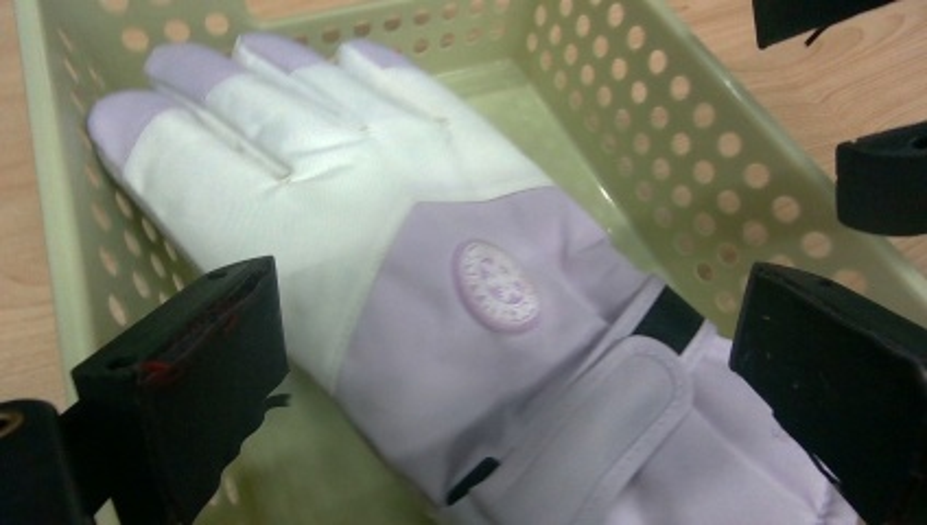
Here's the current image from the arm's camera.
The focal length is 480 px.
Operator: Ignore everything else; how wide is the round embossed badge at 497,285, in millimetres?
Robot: 28 millimetres.
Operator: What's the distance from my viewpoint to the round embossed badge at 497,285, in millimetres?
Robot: 134 millimetres.
